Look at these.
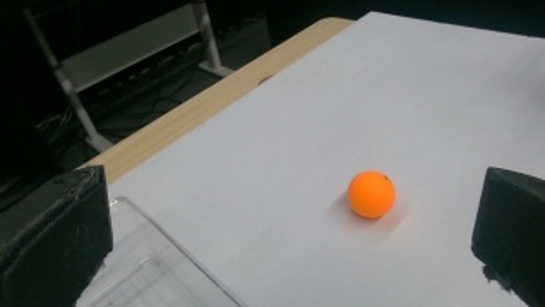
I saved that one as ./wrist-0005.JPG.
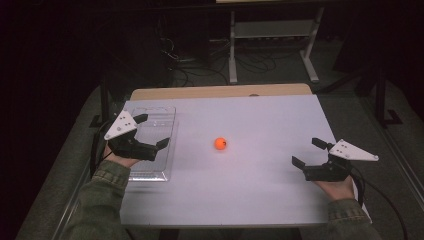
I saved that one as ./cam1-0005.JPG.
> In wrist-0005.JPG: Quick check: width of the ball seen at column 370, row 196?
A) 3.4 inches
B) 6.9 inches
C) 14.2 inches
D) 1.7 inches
D
